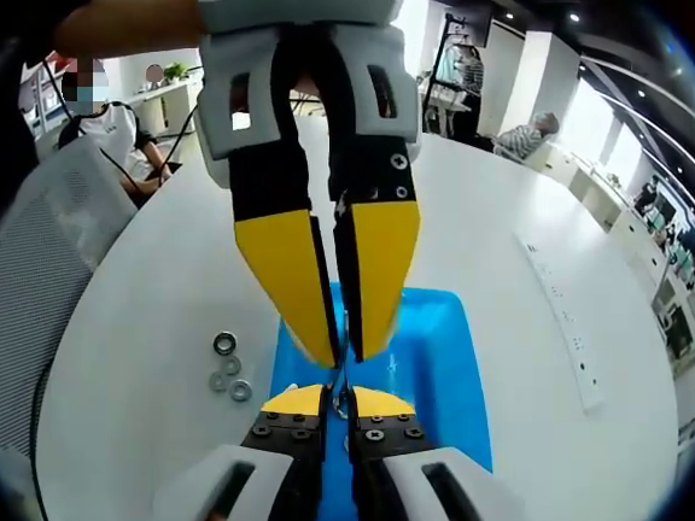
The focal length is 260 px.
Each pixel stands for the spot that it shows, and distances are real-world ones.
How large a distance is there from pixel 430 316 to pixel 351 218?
5.49 inches

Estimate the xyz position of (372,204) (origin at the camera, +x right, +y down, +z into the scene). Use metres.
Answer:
(0.007, -0.016, 0.069)

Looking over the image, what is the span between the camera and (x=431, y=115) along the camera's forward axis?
1.977 meters

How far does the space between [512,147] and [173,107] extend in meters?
3.720

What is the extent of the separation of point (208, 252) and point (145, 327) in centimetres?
10.3

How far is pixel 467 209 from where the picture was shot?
37.3cm

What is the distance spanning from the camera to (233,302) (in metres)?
0.203

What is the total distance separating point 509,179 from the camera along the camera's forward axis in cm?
53.9

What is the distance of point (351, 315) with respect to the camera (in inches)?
2.89

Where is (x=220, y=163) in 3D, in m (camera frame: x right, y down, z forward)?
(-0.037, -0.029, 0.065)

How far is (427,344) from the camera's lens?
7.46 inches

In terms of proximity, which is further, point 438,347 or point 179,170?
point 179,170

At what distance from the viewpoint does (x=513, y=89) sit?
2729mm

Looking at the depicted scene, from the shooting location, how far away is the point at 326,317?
0.222ft

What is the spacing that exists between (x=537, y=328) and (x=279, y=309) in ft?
0.952

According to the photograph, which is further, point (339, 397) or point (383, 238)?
point (339, 397)

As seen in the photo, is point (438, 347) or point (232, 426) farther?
point (438, 347)

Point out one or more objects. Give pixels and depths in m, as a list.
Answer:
- container (434, 353): 0.180 m
- washers (229, 367): 0.163 m
